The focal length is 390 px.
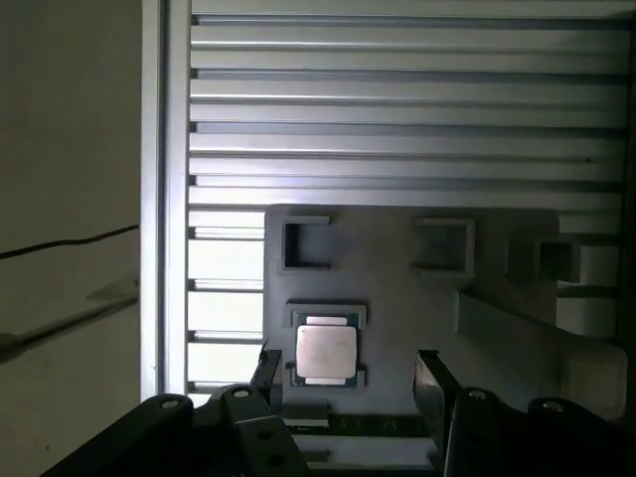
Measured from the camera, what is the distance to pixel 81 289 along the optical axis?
1130 millimetres

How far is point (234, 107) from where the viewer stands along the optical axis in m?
0.294

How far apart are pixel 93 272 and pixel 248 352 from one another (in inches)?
40.17

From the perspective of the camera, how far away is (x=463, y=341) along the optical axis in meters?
0.291

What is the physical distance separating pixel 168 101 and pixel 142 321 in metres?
0.169

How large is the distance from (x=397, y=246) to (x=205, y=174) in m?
0.154

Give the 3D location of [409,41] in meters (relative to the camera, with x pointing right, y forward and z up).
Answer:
(0.068, 0.290, 0.150)

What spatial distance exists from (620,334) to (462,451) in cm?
28.3

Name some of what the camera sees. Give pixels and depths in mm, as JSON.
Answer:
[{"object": "grey tray", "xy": [397, 309], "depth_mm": 290}, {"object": "cpu", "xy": [327, 350], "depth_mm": 277}]

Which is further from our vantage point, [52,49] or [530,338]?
[52,49]

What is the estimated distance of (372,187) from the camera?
294 millimetres

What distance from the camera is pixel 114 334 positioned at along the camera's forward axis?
1.137 m

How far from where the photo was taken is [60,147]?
111.3 centimetres

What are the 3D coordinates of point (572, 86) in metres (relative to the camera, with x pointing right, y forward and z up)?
(0.189, 0.289, 0.116)

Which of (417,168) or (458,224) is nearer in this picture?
(458,224)

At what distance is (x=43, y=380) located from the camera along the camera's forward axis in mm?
1151

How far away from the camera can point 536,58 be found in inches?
11.35

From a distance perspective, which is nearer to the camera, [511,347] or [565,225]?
[511,347]
